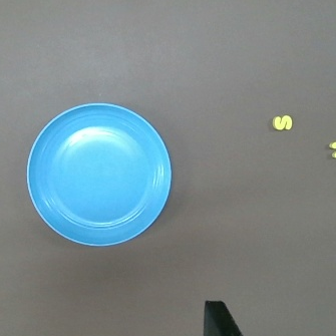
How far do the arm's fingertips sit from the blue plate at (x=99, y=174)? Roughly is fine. 39 cm
